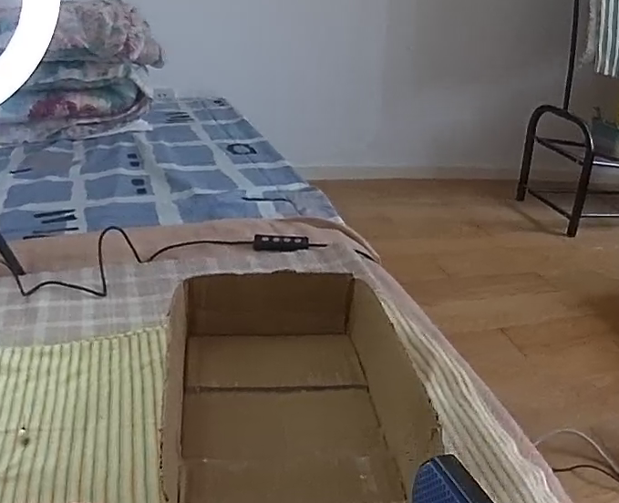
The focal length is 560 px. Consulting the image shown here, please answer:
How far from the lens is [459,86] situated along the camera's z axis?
199.4cm

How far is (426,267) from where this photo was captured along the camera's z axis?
56.59 inches

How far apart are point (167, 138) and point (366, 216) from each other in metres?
0.704

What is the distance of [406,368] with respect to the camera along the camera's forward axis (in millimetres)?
405

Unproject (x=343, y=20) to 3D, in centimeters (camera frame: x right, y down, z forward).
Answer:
(14.1, -76.4, 176.7)

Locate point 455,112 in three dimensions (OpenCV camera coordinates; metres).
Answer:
(0.565, -0.520, 2.036)

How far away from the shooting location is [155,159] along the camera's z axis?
42.46 inches

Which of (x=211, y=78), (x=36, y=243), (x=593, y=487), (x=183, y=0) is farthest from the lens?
(x=211, y=78)

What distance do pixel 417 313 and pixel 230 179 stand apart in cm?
50.3

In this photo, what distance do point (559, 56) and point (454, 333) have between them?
1.504m

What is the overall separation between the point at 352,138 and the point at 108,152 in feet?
3.436

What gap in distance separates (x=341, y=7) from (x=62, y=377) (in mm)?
1634

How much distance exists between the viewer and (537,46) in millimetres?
2006

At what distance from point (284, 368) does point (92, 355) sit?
0.172 metres

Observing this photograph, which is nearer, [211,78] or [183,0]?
[183,0]

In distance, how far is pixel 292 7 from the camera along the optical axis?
170.2 centimetres

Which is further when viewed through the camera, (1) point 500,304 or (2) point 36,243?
(1) point 500,304

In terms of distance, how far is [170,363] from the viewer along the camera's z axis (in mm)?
388

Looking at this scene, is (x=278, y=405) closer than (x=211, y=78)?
Yes

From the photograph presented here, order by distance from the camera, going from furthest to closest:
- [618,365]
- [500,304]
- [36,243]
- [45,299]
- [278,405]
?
[500,304], [618,365], [36,243], [45,299], [278,405]

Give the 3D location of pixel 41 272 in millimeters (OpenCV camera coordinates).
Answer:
(-308, 22, 597)

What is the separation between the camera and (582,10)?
66.94 inches

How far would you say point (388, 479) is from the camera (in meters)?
0.366
